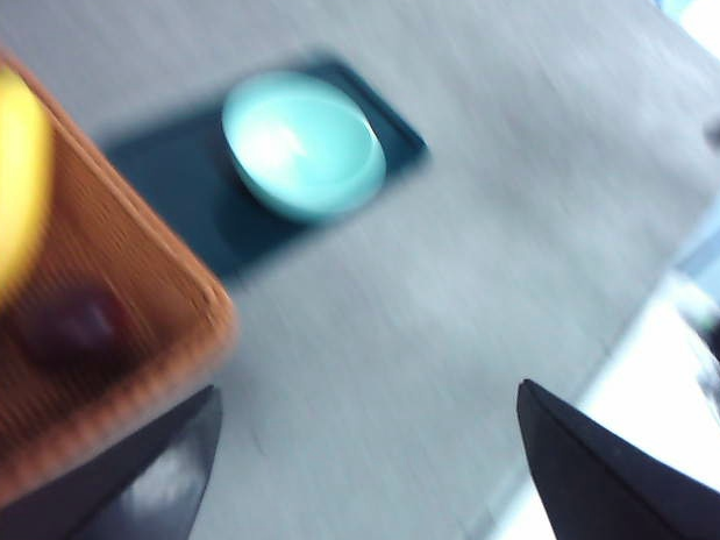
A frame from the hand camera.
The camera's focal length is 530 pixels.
In this image, the depth of the surface at [264, 420] is roughly 365 mm.
In this image, the depth of the plum at [72, 328] is roughly 301 mm.
In this image, the depth of the teal bowl at [303, 146] is roughly 475 mm.
